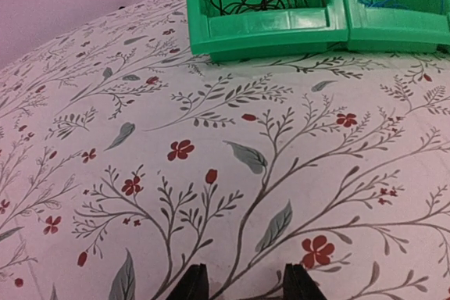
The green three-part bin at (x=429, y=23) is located 23.2 centimetres from the end effector's fingertips.
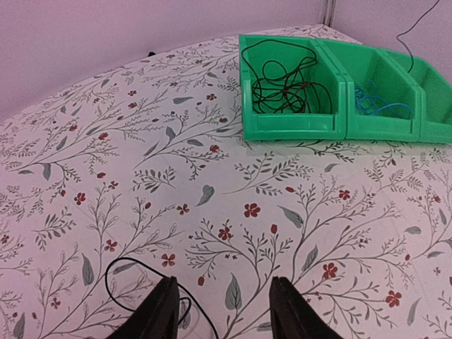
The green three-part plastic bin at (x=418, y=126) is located 31.6 centimetres from the end effector's fingertips.
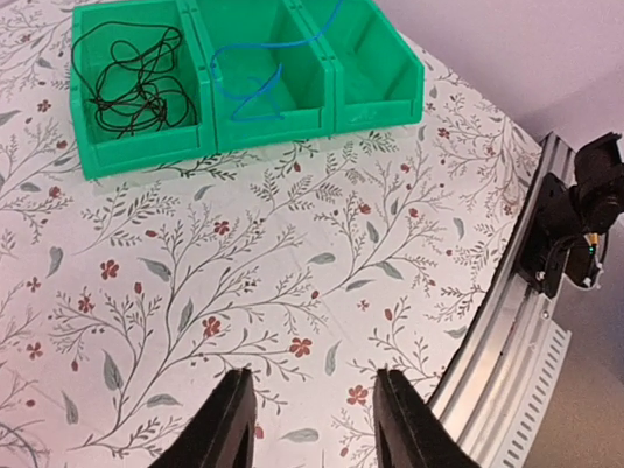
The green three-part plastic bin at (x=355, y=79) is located 44.8 centimetres from the end effector's fingertips.
